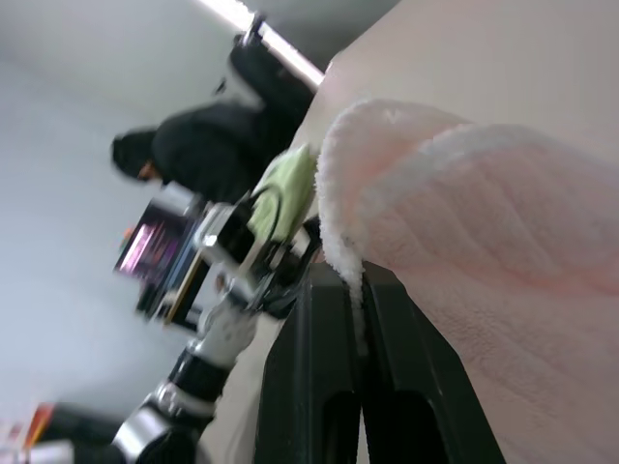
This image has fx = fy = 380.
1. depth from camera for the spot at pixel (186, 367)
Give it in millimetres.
383
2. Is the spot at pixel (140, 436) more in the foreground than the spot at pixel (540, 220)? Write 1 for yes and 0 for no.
0
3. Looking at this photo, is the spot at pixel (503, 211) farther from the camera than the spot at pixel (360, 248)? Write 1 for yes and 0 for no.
1
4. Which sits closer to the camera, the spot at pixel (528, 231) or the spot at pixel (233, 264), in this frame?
spot at pixel (528, 231)
